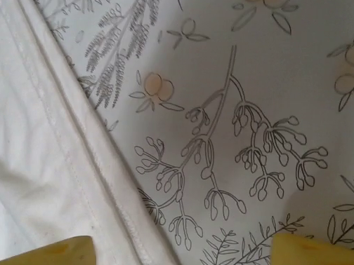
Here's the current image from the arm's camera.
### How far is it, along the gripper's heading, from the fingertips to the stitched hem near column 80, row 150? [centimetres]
About 7.4 cm, forward only.

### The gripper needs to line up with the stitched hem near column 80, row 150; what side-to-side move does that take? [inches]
Should be 2.3 in left.

